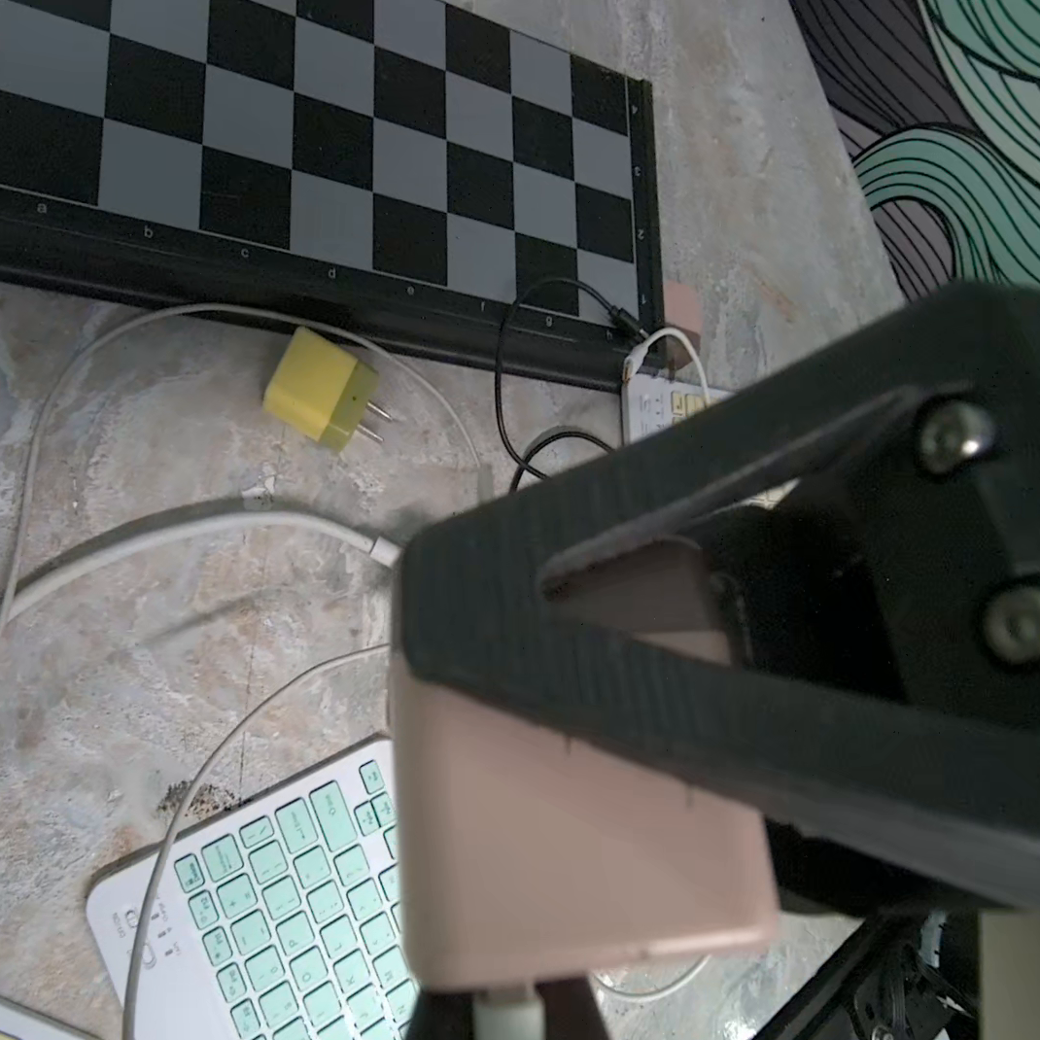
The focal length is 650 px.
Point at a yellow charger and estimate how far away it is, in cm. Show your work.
Pixel: (317, 396)
Edges: (309, 437), (355, 356)
Size in pixels = sqrt((355 - 309)^2 + (437 - 356)^2) = 93 px
Actual size ≈ 4.5 cm
Depth = focal length * actual size / size in pixels = 650 * 4.5 / 93 = 31.5 cm
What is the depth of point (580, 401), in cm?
41.5
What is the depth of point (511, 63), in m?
0.378
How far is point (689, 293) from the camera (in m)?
0.457
